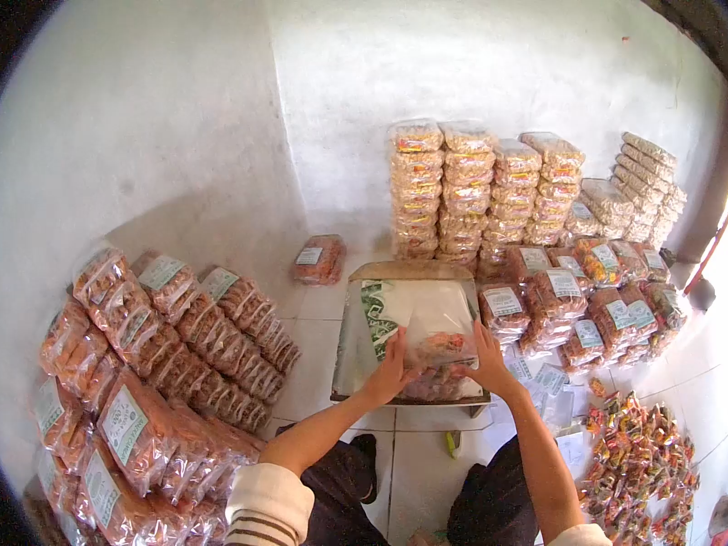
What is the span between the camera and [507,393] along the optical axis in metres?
0.35

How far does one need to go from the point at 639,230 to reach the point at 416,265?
983 millimetres

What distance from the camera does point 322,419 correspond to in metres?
0.36

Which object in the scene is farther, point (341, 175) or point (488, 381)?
point (341, 175)

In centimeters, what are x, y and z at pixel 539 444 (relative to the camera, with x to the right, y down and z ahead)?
(23.8, 23.8, 27.4)

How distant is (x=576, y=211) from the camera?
2.733ft

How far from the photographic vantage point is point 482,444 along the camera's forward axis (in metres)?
0.62

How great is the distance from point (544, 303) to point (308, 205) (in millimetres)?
995

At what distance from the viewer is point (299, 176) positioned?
108.7 centimetres

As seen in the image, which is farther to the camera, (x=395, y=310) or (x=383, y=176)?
(x=383, y=176)

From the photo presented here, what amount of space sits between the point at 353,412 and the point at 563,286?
65.3 cm

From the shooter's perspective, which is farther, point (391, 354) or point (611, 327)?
point (611, 327)

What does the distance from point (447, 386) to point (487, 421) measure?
0.30 m

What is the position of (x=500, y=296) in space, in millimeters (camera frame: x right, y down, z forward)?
(403, 67, 754)

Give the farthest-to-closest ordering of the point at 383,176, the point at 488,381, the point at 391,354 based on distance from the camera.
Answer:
the point at 383,176 > the point at 391,354 > the point at 488,381

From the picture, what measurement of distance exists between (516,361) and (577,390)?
0.25 m

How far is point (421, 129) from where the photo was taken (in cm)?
76.0

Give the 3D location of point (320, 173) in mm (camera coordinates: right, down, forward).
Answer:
(-186, -412, 1097)

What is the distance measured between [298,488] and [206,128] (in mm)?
845

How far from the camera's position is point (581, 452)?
0.51m

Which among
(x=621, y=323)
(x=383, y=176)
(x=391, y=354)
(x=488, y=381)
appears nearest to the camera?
(x=488, y=381)

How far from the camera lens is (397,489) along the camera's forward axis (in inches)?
22.43

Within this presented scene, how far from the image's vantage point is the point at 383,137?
0.95 m
